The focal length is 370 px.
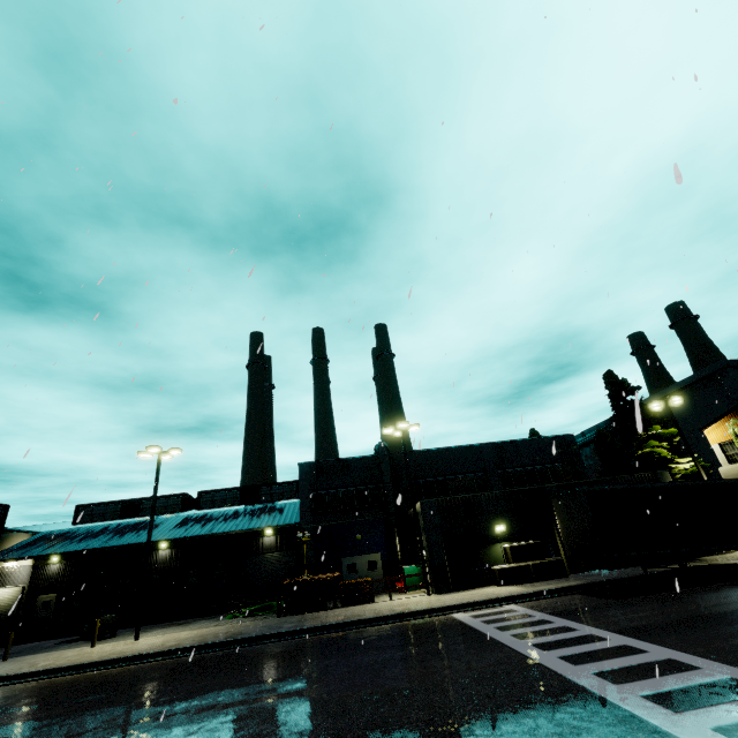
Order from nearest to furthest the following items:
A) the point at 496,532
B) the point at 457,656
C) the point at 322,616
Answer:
the point at 457,656 → the point at 322,616 → the point at 496,532

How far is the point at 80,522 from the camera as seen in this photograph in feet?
123

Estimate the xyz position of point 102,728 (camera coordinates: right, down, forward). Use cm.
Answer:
(-611, 822, 845)

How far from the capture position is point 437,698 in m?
7.56

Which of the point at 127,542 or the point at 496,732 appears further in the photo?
the point at 127,542

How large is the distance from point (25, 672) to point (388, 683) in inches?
623

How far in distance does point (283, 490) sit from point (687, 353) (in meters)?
54.3

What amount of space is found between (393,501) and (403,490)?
5.41ft

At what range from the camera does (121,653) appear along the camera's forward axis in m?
16.0

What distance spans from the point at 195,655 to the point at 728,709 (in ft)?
54.9

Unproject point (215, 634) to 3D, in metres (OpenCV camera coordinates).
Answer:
(-7.27, 12.56, 17.44)

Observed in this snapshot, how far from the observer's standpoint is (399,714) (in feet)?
23.2

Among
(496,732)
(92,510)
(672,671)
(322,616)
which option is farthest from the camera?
(92,510)

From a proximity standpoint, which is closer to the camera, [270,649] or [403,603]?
[270,649]

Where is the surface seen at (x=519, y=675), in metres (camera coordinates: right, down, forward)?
(3.34, 6.79, 8.19)

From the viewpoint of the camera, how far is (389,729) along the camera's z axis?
21.4 ft

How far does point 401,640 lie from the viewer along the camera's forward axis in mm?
12688

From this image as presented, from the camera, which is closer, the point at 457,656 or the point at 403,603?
the point at 457,656

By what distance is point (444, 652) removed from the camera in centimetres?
1067

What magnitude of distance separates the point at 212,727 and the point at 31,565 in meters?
37.9

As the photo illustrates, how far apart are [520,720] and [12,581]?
42101mm

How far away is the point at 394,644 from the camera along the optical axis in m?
12.4

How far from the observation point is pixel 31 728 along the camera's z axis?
9.08 m
